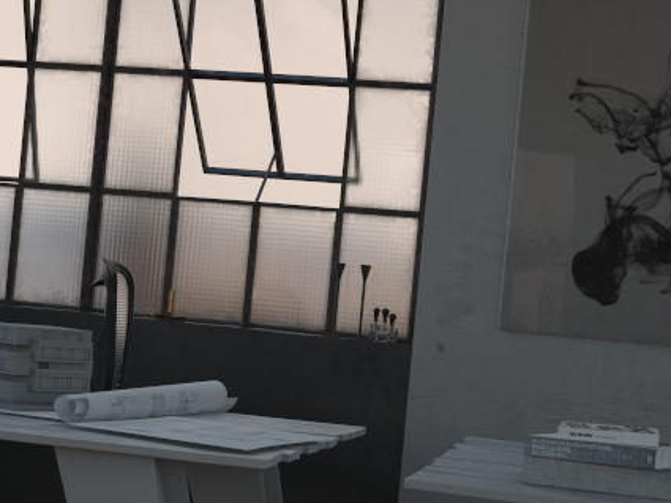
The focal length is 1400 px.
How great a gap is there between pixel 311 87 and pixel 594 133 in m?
1.09

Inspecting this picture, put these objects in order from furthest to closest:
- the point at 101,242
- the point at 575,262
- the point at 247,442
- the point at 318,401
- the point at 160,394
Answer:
the point at 101,242, the point at 318,401, the point at 575,262, the point at 160,394, the point at 247,442

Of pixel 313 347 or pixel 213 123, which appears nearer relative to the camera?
pixel 313 347

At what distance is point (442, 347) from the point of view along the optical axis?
15.0ft

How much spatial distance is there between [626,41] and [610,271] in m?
0.73

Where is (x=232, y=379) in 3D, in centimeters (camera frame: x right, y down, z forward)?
(-36, 45, 486)

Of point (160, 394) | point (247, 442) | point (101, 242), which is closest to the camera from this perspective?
point (247, 442)

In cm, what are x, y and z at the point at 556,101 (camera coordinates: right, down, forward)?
(71, -48, 452)

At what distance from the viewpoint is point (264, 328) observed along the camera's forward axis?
16.3 ft

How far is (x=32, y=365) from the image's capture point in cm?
325

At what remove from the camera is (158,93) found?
5.14 m

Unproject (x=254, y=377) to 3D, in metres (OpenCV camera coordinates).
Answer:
(-0.28, 0.44, 4.84)

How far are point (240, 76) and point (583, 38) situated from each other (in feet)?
4.14

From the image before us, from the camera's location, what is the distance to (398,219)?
194 inches

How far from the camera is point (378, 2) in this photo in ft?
16.4

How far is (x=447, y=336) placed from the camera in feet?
15.0

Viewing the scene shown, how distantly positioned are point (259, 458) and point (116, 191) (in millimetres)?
2701

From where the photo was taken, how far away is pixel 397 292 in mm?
4923

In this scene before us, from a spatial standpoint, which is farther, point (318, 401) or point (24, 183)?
point (24, 183)

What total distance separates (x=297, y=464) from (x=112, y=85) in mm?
1558

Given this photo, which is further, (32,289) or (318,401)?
(32,289)

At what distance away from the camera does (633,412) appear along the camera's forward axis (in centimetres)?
443

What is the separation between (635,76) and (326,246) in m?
1.23
